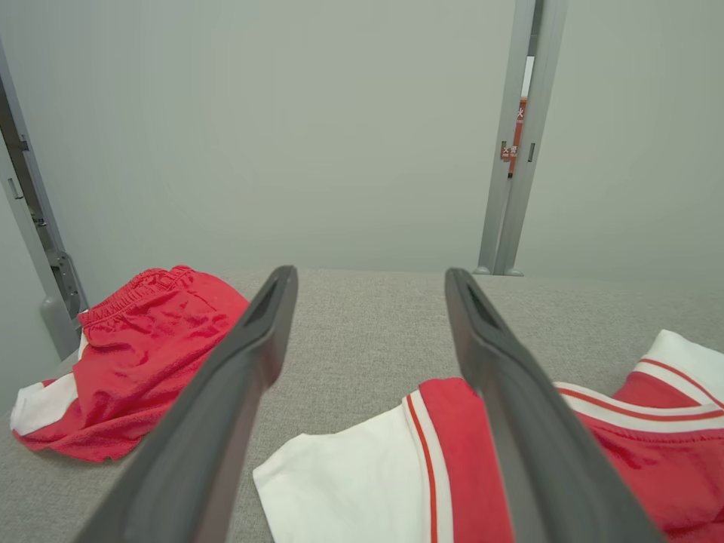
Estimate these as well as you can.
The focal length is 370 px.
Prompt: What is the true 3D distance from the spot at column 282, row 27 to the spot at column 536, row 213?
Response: 577 mm.

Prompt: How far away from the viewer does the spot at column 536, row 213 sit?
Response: 719 mm.

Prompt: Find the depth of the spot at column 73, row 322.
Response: 677 mm.

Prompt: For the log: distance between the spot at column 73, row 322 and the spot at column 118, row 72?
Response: 480 mm.

